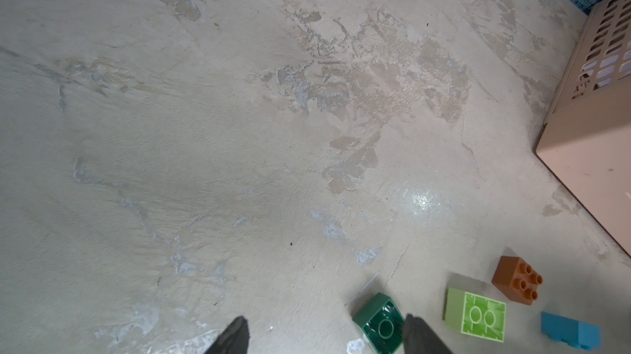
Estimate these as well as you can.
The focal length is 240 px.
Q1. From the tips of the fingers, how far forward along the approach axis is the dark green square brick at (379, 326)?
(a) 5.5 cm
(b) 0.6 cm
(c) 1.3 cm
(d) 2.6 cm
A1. a

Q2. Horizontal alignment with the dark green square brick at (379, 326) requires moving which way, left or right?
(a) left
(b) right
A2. b

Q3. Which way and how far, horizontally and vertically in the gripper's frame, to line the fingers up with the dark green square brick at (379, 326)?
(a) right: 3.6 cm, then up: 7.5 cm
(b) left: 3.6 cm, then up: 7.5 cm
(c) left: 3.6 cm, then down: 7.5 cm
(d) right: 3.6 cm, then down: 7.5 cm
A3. d

